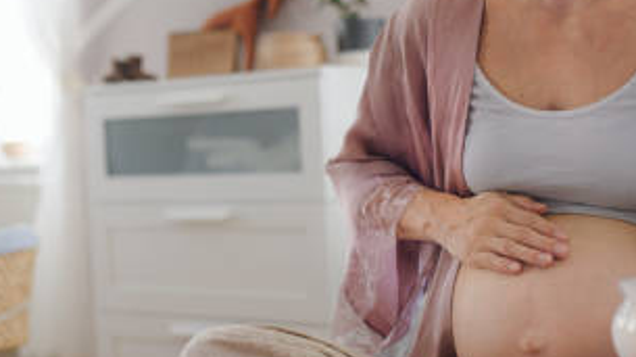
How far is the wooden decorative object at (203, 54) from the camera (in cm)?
285.5
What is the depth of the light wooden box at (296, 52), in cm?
261.7
